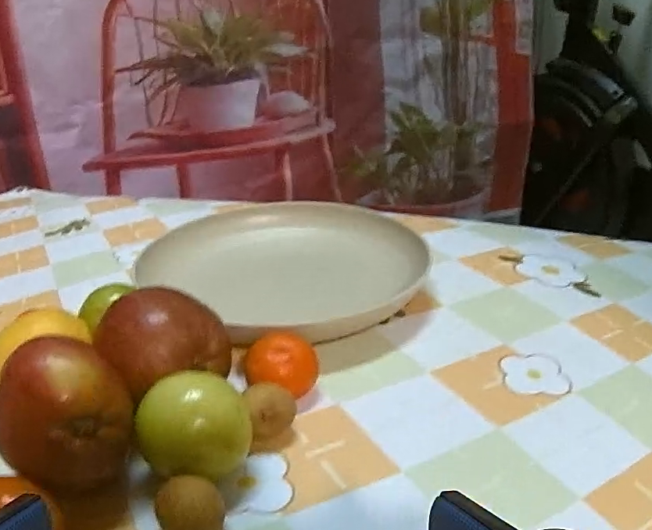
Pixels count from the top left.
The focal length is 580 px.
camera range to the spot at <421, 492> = 225 mm.
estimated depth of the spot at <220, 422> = 216 mm.
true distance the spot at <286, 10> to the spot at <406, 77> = 282 mm.
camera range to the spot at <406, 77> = 1120 mm.
